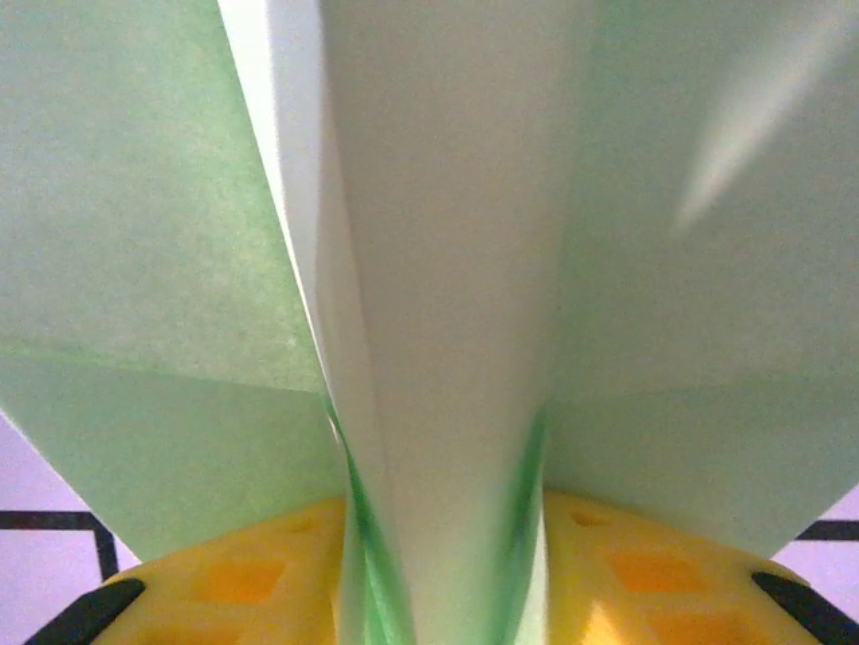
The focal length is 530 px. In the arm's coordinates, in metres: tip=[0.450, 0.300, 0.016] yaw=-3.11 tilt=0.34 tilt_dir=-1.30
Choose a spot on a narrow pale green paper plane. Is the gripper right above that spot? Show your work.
Narrow pale green paper plane: pixel (571, 215)
Where the gripper would land: (440, 524)
Offset right in the picture ≈ 0.021 m
Offset up in the picture ≈ 0.052 m
Picture right, in the arm's axes = (cos(yaw), sin(yaw)) = (cos(-3.11), sin(-3.11)) = (-1.000, -0.032)
Picture up, in the arm's axes = (-sin(yaw), cos(yaw)) = (0.032, -1.000)
Move = offset right × picture right + offset up × picture up = 0.021 × (-1.000, -0.032) + 0.052 × (0.032, -1.000) = (-0.019, -0.053) m
New position = tip + move = (0.450, 0.300) + (-0.019, -0.053) = (0.431, 0.247) m
Length of the move = √((-0.019)² + (-0.053)²) = 0.056 m
Lined up (within 0.02 m)? 0.056 ≥ 0.02, so no
